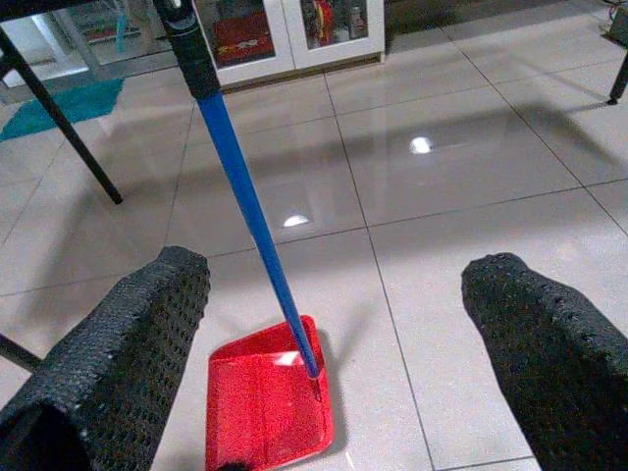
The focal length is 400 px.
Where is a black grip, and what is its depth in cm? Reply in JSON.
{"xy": [182, 25], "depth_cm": 24.5}
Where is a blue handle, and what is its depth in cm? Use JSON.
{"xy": [212, 107], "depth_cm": 29.1}
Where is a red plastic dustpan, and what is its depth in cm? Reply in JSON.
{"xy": [269, 412], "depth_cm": 74.4}
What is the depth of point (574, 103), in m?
1.16
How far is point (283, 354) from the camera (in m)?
0.81
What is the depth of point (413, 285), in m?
0.88
